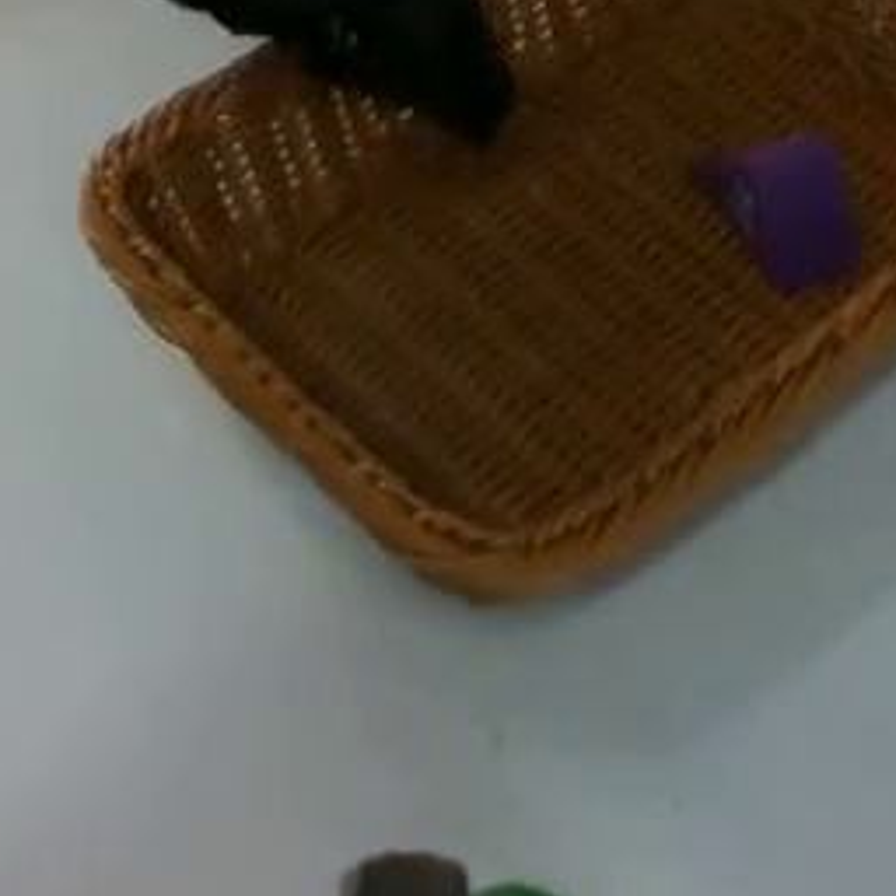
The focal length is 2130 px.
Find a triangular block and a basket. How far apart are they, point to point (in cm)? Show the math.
Triangular block: pixel (789, 208), depth ≈ 66.3 cm
Basket: pixel (621, 194), depth ≈ 69.8 cm
Offset across the image ≈ 4.9 cm
Depth offset = 69.8 - 66.3 = 3.5 cm
Straight-line distance = √(offset across the image² + depth offset²) = √(4.9² + 3.5²) = 6.0 cm
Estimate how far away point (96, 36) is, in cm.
74.8
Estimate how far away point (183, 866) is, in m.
0.559
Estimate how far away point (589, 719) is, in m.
0.588
